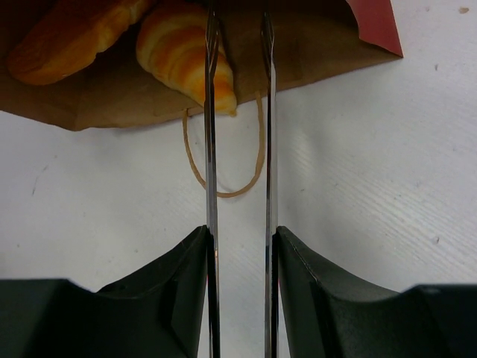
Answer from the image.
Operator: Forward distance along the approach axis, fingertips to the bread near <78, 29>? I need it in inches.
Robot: Roughly 6.4 in.
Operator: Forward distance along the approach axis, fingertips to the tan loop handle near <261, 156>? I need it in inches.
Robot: Roughly 4.2 in.
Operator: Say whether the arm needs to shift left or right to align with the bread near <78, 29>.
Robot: Left.
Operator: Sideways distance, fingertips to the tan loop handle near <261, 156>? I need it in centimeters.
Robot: 1.6 cm right.
